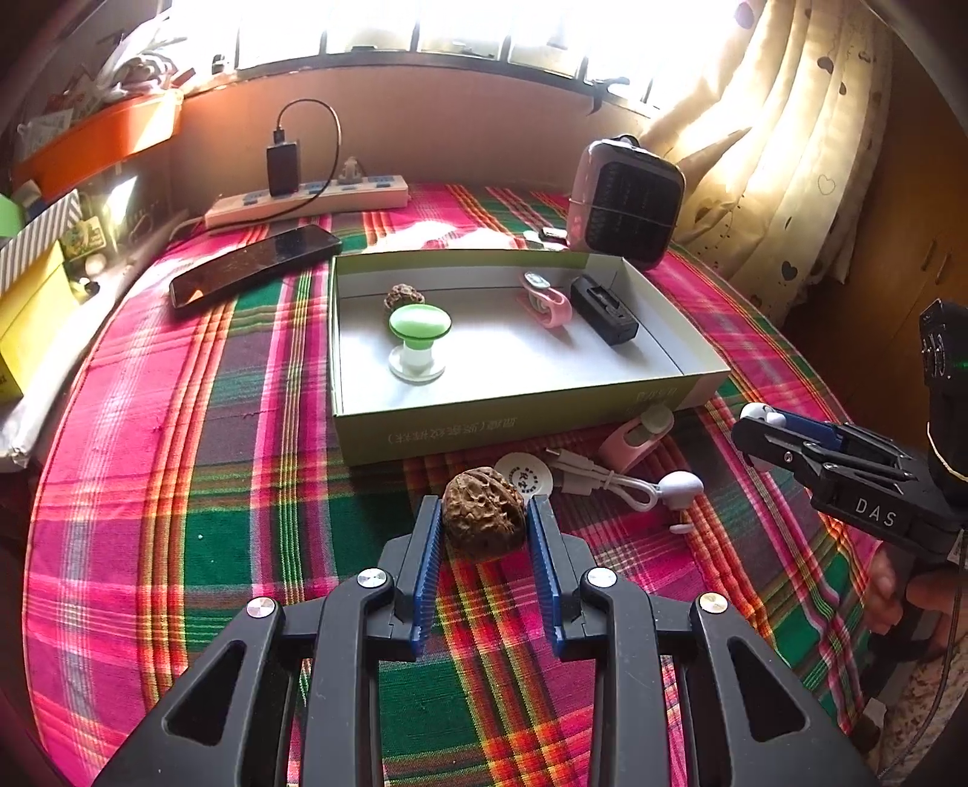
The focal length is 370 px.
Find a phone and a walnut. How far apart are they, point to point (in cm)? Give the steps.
Phone: at (223, 277), depth: about 23.8 cm
Walnut: at (482, 507), depth: about 10.9 cm
Offset across the image: about 25.5 cm
Depth offset = 23.8 - 10.9 = 12.9 cm
Total distance = sqrt(offset across the image^2 + depth offset^2) = sqrt(25.5^2 + 12.9^2) = 28.6 cm
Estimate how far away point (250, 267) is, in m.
0.250
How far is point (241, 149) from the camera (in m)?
0.371
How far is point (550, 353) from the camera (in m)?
0.241
